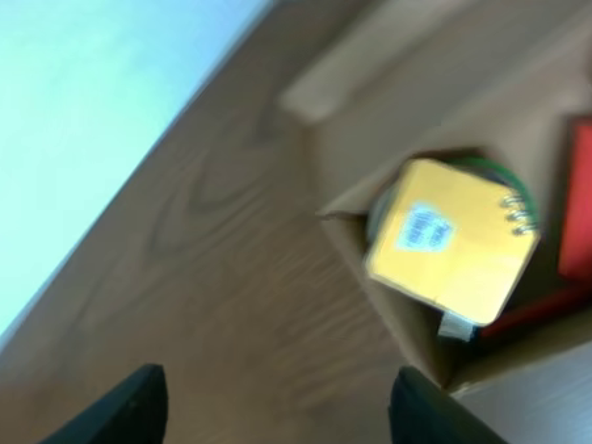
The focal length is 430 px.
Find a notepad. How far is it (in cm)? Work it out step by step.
Location: (452, 248)
Edge pixels: (388, 212), (523, 267)
Size in pixels = √((523 - 388)² + (267 - 212)²) = 146 px
Physical size ≈ 8.2 cm
Depth = focal length × physical size / size in pixels = 430 × 8.2 / 146 = 24.2 cm
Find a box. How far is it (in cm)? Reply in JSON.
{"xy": [513, 71], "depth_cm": 23.7}
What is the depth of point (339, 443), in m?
0.392
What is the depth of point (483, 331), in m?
0.317
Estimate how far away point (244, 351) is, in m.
0.447
